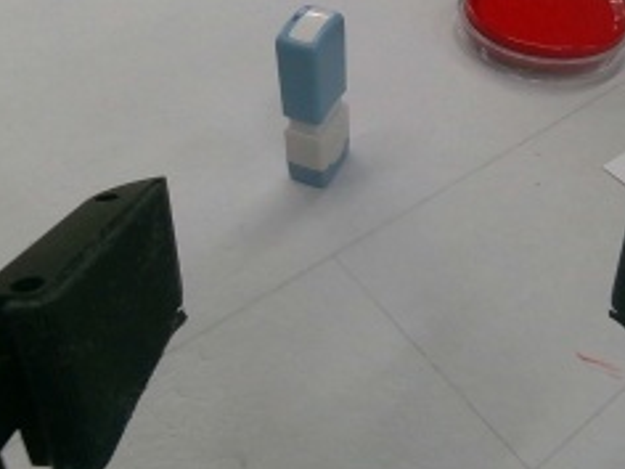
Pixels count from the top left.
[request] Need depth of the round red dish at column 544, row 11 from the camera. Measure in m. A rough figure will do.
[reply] 0.26 meters
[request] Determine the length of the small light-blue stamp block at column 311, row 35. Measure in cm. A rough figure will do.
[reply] 4 centimeters
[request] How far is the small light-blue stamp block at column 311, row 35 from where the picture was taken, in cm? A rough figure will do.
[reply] 17 centimeters
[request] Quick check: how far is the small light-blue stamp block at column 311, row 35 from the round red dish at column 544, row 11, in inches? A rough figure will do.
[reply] 6 inches
